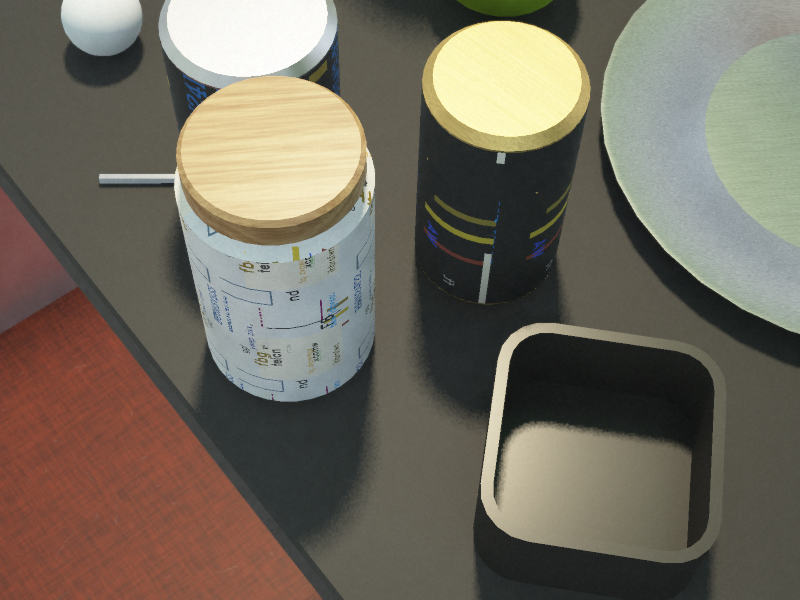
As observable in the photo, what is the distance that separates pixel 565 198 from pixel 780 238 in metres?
0.126

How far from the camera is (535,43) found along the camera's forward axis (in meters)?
0.527

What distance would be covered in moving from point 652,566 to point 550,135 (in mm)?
168

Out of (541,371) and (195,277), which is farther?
(541,371)

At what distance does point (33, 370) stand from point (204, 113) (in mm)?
1095

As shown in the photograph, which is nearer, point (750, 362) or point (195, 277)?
point (195, 277)

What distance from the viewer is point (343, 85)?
672 mm

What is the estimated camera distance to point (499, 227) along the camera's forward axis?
0.549m

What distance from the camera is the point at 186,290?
608 mm

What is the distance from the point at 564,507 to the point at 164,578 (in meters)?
0.919

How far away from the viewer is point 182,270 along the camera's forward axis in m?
0.614

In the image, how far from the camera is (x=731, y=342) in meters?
0.599

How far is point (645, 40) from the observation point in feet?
2.201

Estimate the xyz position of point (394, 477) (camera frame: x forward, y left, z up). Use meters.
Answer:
(0.563, 0.002, -0.075)

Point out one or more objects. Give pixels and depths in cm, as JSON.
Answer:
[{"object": "tray", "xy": [601, 462], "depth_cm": 56.5}]

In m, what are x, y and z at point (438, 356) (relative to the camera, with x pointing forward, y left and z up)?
(0.593, -0.017, -0.025)

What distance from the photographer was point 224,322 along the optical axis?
530mm

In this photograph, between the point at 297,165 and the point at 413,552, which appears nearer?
the point at 297,165
